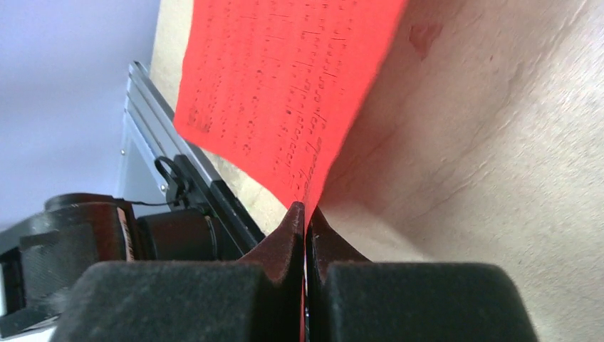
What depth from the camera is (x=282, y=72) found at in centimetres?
21.4

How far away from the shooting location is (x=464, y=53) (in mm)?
137

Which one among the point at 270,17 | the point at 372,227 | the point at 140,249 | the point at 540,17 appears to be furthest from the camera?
the point at 140,249

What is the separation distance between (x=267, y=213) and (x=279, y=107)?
0.09m

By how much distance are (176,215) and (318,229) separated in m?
0.21

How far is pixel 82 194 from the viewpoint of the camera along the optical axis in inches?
8.81

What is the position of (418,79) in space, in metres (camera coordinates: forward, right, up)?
(0.153, 0.055, 0.048)

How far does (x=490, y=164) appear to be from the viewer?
13.4 centimetres

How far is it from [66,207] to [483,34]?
25.9 centimetres

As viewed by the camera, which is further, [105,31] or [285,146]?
[105,31]

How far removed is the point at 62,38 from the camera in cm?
37.3

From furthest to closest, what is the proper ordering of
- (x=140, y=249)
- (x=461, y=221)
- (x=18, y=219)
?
(x=18, y=219) → (x=140, y=249) → (x=461, y=221)

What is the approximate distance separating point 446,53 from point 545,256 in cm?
9.6

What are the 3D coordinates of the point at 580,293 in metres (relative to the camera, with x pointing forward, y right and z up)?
(0.116, 0.103, -0.044)

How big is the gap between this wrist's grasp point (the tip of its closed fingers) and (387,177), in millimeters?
52

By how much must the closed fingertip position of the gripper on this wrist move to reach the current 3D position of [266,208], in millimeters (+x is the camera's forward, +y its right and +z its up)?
(101, -32, -11)

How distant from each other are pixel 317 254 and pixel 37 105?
49.0 cm

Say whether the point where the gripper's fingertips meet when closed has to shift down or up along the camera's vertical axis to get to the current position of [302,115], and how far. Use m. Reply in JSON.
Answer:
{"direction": "up", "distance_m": 0.055}

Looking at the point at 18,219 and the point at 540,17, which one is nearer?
the point at 540,17

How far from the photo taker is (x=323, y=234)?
101 mm

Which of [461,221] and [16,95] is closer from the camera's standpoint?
[461,221]

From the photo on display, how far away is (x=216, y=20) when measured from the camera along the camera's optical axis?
10.24 inches

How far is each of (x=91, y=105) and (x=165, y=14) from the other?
18.6 centimetres

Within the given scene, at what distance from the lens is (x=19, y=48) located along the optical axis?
356 mm

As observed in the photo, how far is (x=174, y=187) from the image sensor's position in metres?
0.33

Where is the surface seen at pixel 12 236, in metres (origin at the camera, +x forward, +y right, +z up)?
(0.200, -0.193, -0.040)

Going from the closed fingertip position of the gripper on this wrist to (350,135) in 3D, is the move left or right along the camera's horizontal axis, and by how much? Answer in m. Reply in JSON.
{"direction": "right", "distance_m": 0.027}
